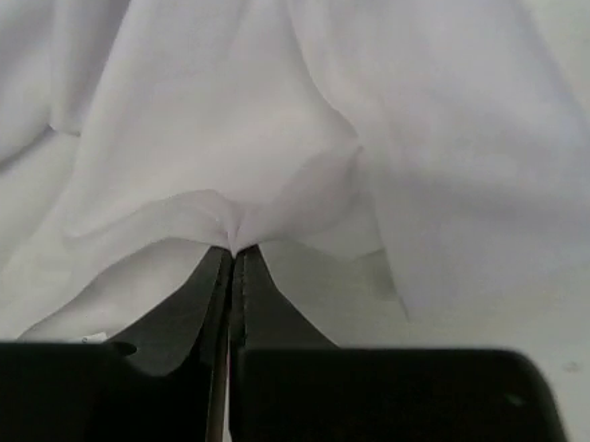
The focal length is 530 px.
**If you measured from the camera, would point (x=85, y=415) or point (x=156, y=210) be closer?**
point (x=85, y=415)

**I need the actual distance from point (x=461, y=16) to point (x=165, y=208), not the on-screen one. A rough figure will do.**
approx. 0.14 m

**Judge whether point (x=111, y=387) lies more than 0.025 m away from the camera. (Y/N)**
Y

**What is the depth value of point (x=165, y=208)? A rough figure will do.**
approx. 0.22 m

